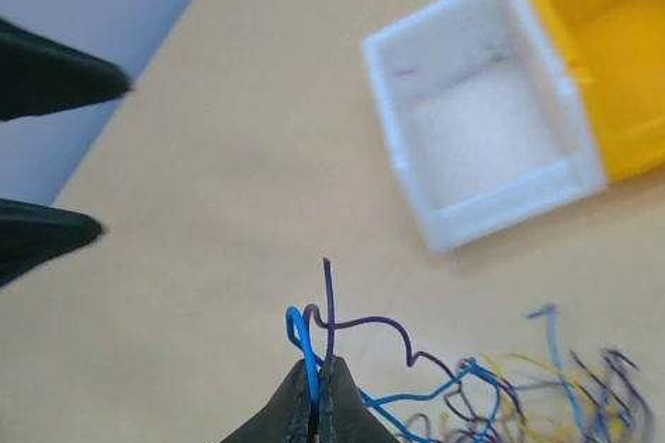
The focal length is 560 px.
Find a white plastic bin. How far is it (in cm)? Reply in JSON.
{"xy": [487, 131], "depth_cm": 44.0}
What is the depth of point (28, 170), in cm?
71.2
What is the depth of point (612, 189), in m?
0.379
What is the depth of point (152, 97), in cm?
69.7
